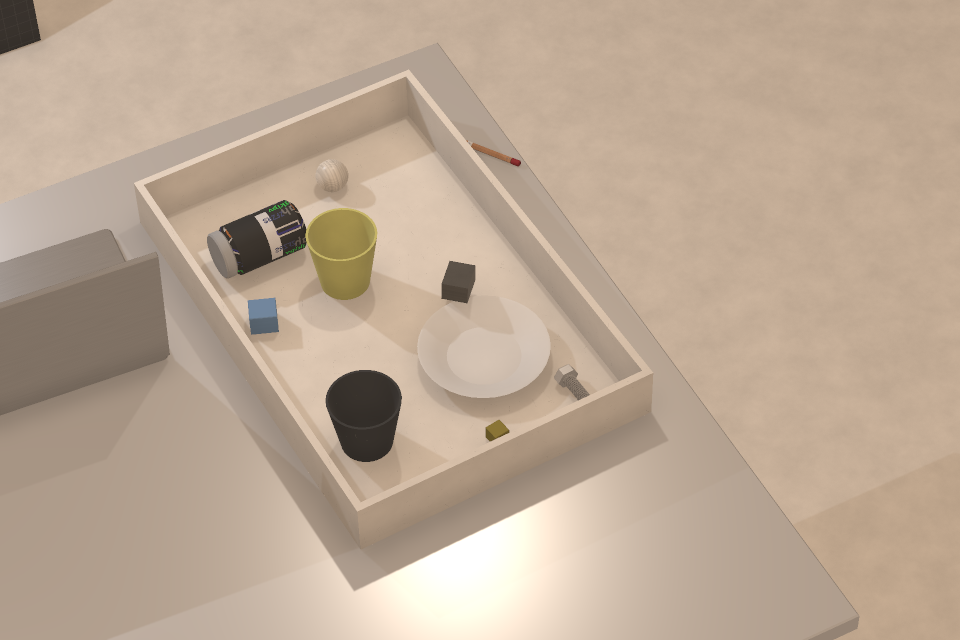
Next: depth of the surface at [366, 39] minus depth of the pencil located at [495, 154].
Around 113 cm deeper.
The surface at [65, 306] is how far from the camera?
Maybe 310 cm.
Which of the cup located at [342, 251] or the surface at [428, 27] is the shorter distance from the camera?
The cup located at [342, 251] is the nearer one.
The block located at [263, 316] is how far from the camera?
Estimated at 328 cm.
What's the distance to the surface at [79, 245] from the camera position?
The surface at [79, 245] sits about 339 cm away.
Quick one: depth of the surface at [64, 172]?
Its depth is about 442 cm.
How far from the camera would you say the surface at [415, 607] is?
It's roughly 303 cm from the lens.
How far does the camera sit from the surface at [532, 425]?
About 311 cm.
